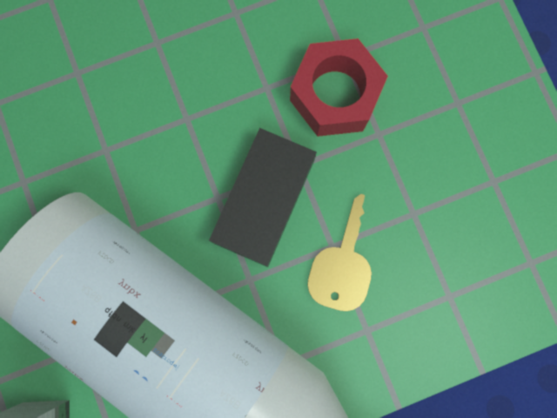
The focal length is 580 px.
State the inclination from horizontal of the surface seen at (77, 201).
65°
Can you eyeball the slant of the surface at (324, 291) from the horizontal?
0°
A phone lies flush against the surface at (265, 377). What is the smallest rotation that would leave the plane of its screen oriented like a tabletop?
37°
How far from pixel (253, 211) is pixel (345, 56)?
0.082 meters
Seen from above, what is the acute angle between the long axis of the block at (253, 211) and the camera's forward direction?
24°
